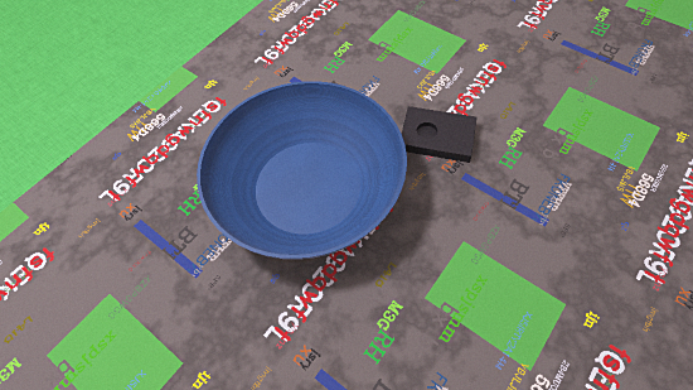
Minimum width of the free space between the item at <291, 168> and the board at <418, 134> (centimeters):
2
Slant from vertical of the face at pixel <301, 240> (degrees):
51
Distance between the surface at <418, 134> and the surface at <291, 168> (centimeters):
13
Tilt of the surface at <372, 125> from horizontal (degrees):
52
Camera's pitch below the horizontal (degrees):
60
